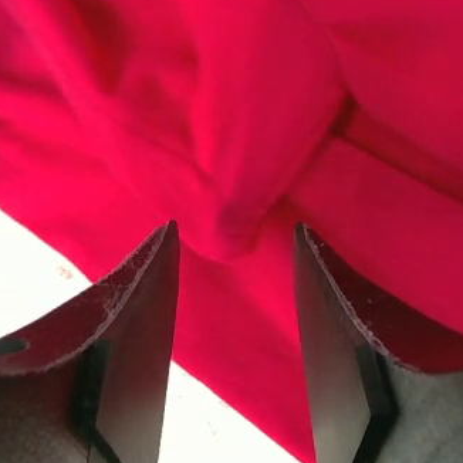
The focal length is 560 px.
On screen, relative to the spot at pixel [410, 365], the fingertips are higher.
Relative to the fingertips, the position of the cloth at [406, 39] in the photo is higher.
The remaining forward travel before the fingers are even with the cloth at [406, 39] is 0.03 m.
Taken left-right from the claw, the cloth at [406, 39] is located 0.04 m to the right.
